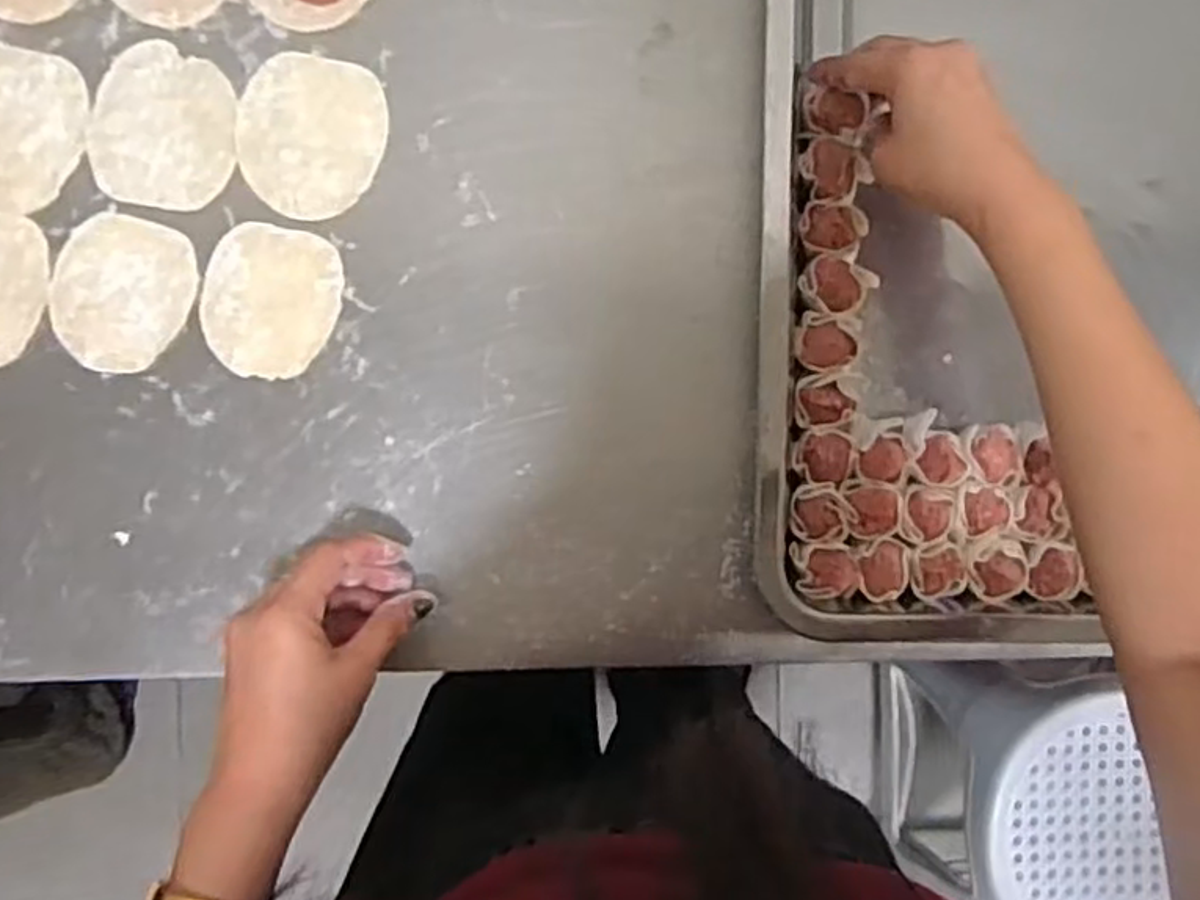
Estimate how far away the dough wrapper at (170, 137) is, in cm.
51.4
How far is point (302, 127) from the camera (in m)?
0.511
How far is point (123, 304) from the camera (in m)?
0.512
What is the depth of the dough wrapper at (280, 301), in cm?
51.4
